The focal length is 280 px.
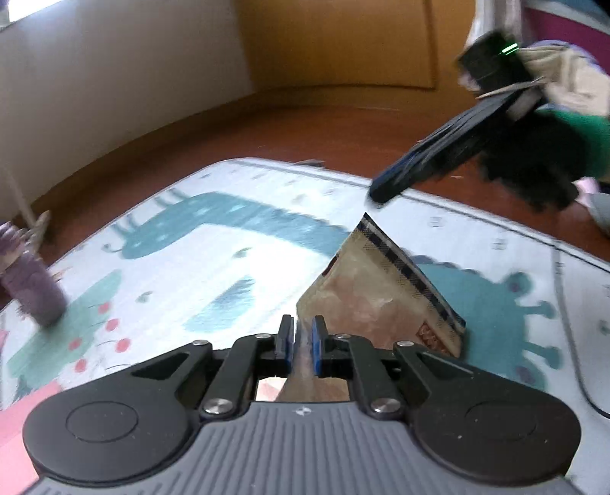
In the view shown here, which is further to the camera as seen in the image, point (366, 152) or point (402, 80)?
point (402, 80)

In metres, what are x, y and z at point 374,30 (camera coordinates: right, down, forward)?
(0.281, -0.872, 0.835)

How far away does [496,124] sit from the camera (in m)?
0.144

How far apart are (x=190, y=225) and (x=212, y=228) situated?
0.056 metres

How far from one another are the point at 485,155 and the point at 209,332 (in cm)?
31.6

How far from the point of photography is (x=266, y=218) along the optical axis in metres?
0.465

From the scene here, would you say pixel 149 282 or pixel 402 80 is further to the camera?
pixel 402 80

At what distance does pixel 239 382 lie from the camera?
69 millimetres

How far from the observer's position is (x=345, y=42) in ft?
3.109

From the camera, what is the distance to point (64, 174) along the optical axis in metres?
0.907

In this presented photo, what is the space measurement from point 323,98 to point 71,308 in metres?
1.278

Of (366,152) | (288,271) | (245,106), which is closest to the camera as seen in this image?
(288,271)

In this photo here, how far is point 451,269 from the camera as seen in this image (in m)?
0.305

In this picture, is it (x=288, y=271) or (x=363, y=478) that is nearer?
(x=363, y=478)

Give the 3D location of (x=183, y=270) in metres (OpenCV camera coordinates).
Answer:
(-0.174, 0.025, 0.393)

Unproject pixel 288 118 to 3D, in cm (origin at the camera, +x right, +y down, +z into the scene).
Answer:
(-5.8, -55.4, 108.4)

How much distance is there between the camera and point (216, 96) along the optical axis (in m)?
1.309

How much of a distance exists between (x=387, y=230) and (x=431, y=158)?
0.738 feet

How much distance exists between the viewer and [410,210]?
1.352 ft

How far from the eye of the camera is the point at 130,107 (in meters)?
1.023

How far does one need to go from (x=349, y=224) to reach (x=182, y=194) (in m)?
0.428

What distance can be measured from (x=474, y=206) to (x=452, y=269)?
0.556ft

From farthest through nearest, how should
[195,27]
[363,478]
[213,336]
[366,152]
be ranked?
[195,27] > [366,152] > [213,336] > [363,478]
